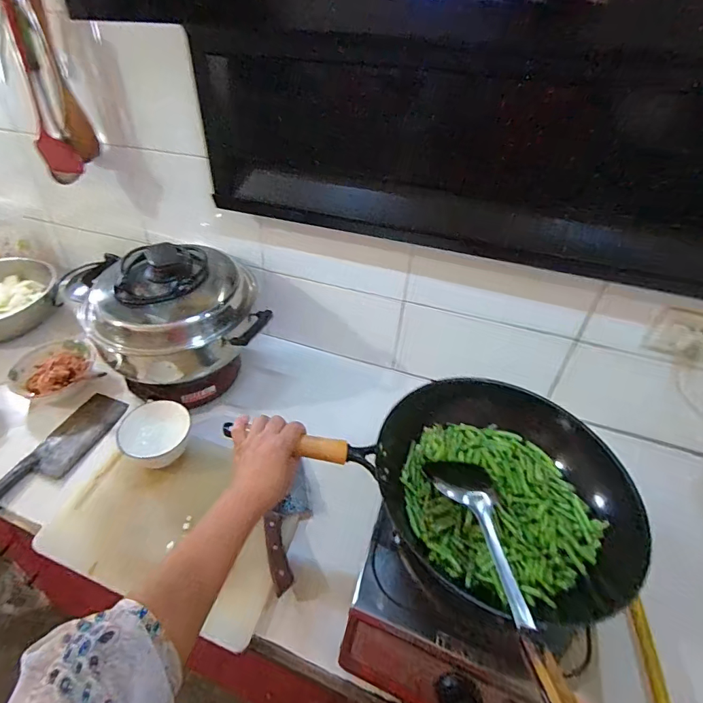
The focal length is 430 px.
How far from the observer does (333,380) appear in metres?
0.955

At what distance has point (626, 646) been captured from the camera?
0.667 meters

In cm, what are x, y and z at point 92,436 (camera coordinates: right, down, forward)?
(-53.9, 17.2, 86.7)

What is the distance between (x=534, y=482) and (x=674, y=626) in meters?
0.296

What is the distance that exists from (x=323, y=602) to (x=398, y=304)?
1.825ft

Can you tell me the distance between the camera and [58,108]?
76.1 centimetres

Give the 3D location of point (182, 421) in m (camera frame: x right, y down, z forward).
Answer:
(-0.325, 0.127, 0.812)

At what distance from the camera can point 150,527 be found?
0.743 m

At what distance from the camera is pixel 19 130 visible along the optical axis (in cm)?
91.8

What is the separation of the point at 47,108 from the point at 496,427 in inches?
40.30

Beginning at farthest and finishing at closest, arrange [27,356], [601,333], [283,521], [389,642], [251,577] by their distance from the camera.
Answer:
1. [27,356]
2. [601,333]
3. [283,521]
4. [251,577]
5. [389,642]

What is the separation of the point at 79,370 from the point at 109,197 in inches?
27.08

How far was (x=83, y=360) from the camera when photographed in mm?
960

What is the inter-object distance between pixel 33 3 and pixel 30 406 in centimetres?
79.1

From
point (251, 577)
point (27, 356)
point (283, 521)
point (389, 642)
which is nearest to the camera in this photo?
point (389, 642)

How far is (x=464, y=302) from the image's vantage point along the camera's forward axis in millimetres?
911

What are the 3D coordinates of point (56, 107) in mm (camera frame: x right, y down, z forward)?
(-596, -492, 756)

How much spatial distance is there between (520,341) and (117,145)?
0.968m

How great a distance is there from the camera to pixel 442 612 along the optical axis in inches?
23.87

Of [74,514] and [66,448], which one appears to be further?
[66,448]

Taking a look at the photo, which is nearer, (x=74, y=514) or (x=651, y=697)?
(x=651, y=697)

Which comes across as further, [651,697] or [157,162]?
[157,162]

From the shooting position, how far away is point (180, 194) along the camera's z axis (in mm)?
913
